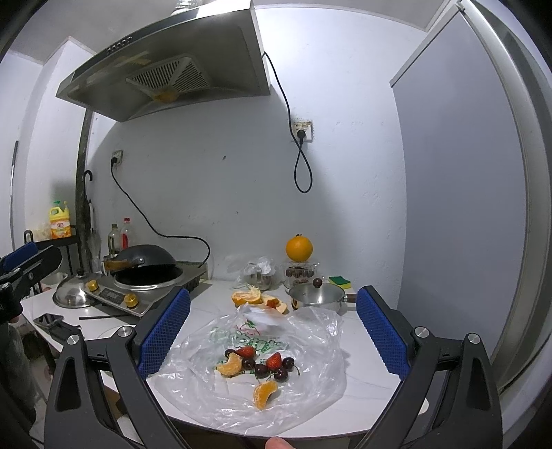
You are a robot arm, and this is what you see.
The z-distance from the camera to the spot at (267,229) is 88.1 centimeters.
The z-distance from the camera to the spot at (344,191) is 84.1 centimeters.
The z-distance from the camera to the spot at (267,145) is 85.6 centimeters.
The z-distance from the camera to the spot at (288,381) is 32.0 centimeters.
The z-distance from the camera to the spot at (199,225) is 90.8 centimeters.
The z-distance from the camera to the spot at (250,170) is 87.0 centimeters.
